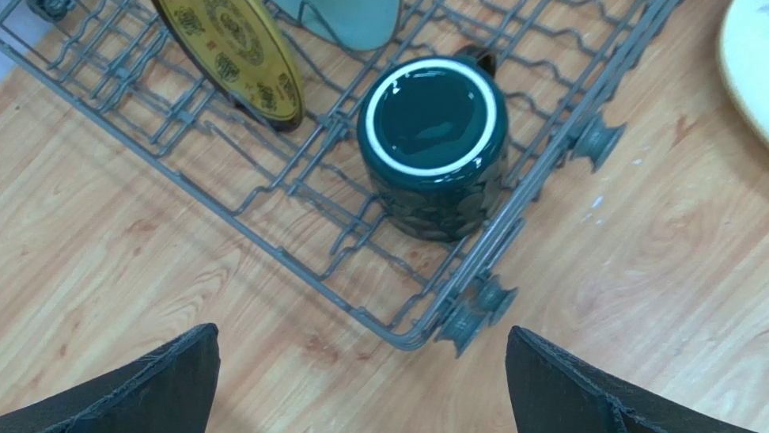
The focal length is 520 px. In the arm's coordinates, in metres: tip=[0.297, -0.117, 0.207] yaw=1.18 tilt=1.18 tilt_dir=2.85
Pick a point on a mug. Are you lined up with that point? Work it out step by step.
Mug: pixel (433, 119)
Where the gripper would land if lowered vertically: (437, 392)
Error right in the image: about 0.013 m
Error up in the image: about 0.136 m
Image right, in the arm's axes = (cos(yaw), sin(yaw)) = (cos(1.18), sin(1.18)) = (0.381, 0.925)
Image up, in the arm's axes = (-sin(yaw), cos(yaw)) = (-0.925, 0.381)
Move = error right * image right + error up * image up = 0.013 * (0.381, 0.925) + 0.136 * (-0.925, 0.381) = (-0.121, 0.064) m
Target = tip + move = (0.297, -0.117) + (-0.121, 0.064) = (0.176, -0.053) m
Length of the move = sqrt((-0.121)^2 + 0.064^2) = 0.137 m
Lined up (within 0.02 m)? 0.137 >= 0.02, so no
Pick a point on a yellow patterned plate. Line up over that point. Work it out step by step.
Yellow patterned plate: pixel (221, 26)
Where the gripper would land if lowered vertically: (437, 392)
Error right in the image: about -0.136 m
Error up in the image: about 0.250 m
Image right, in the arm's axes = (cos(yaw), sin(yaw)) = (cos(1.18), sin(1.18)) = (0.381, 0.925)
Image up, in the arm's axes = (-sin(yaw), cos(yaw)) = (-0.925, 0.381)
Move = error right * image right + error up * image up = -0.136 * (0.381, 0.925) + 0.250 * (-0.925, 0.381) = (-0.283, -0.031) m
Target = tip + move = (0.297, -0.117) + (-0.283, -0.031) = (0.014, -0.148) m
Length of the move = sqrt((-0.283)^2 + (-0.031)^2) = 0.285 m
Lined up before moving (within 0.02 m)? 0.285 >= 0.02, so no
